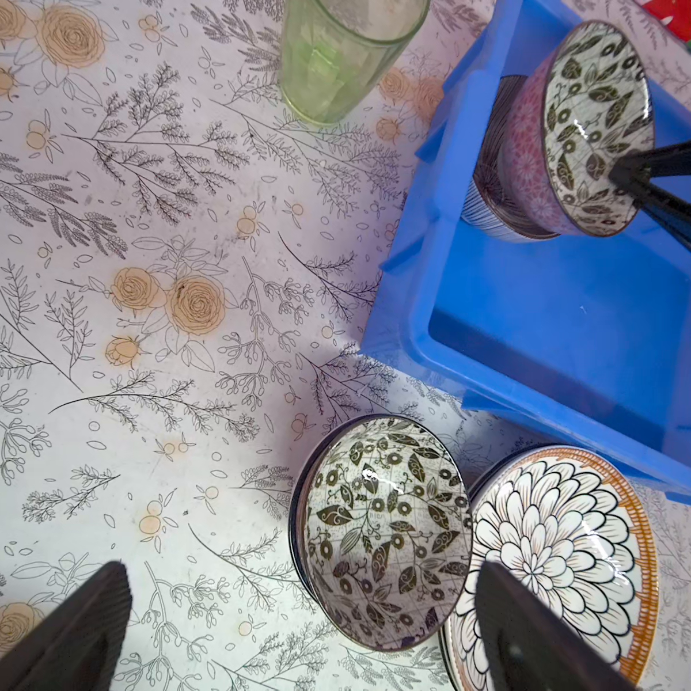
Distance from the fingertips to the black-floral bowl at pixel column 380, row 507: 19.2 centimetres.
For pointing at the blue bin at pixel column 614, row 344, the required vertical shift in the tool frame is down.
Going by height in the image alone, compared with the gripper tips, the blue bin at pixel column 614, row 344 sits higher.
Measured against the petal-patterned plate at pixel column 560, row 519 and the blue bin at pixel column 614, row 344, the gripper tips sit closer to the petal-patterned plate.
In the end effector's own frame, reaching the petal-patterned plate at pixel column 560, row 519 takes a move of 22.1 centimetres to the right, 17.0 centimetres down and 17.4 centimetres forward.
